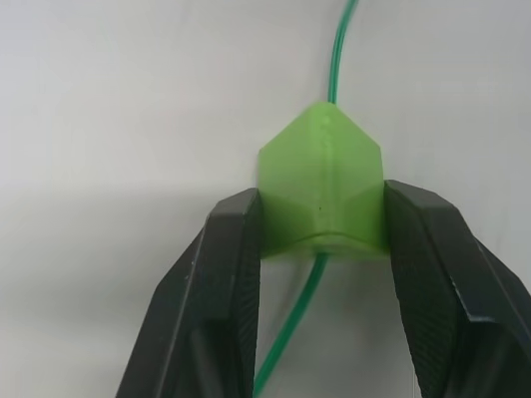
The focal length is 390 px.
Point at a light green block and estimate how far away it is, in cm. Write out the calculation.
Position in the image: (322, 185)
Edge pixels: (317, 103), (323, 251)
Apparent size = √((323 - 317)² + (251 - 103)²) = 148 px
Actual size ≈ 3.5 cm
Distance = focal length × actual size / apparent size = 390 × 3.5 / 148 = 9.2 cm
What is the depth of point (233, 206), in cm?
7.8
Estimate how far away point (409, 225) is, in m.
0.075
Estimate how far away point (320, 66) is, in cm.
11.8
